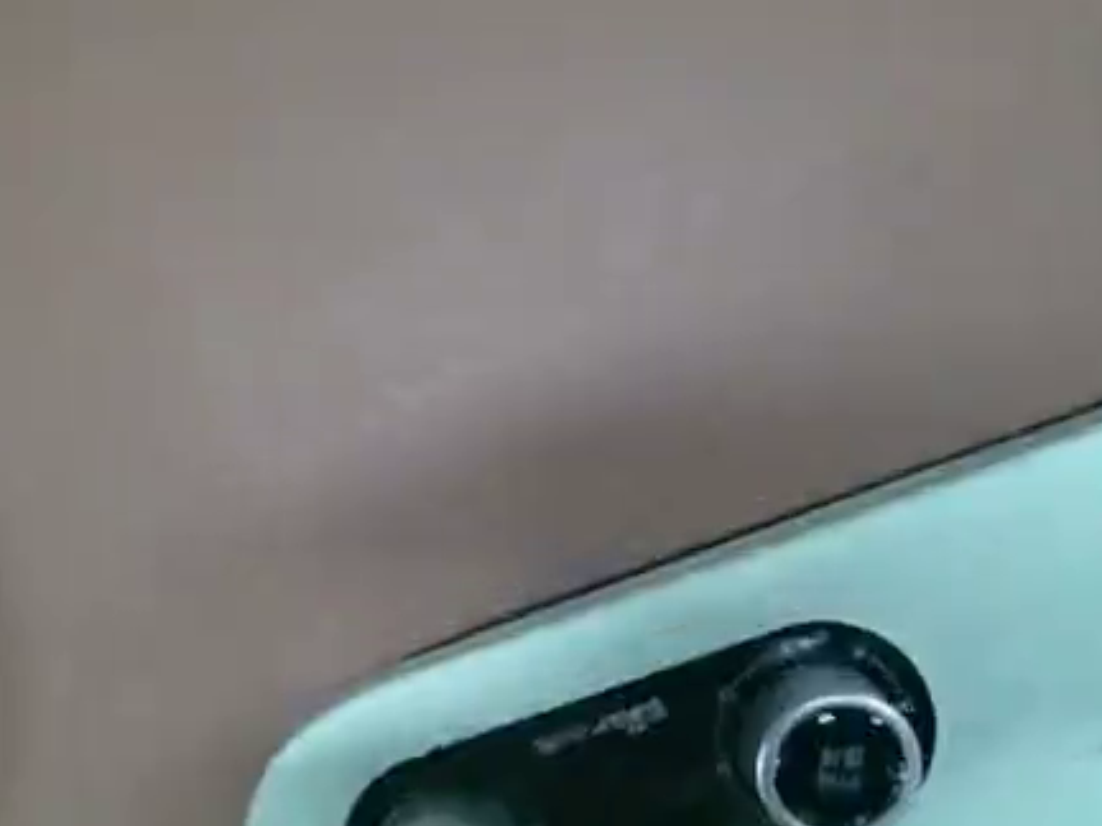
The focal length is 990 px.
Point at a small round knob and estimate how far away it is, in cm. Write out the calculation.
Pixel: (832, 758)
Opposite edges: (774, 681), (881, 824)
Apparent size = √((881 - 774)² + (824 - 681)²) = 179 px
Physical size ≈ 3.4 cm
Distance = focal length · physical size / apparent size = 990 · 3.4 / 179 = 18.8 cm
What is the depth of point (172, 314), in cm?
25.7
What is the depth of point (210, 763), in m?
0.276
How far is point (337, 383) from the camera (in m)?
0.258
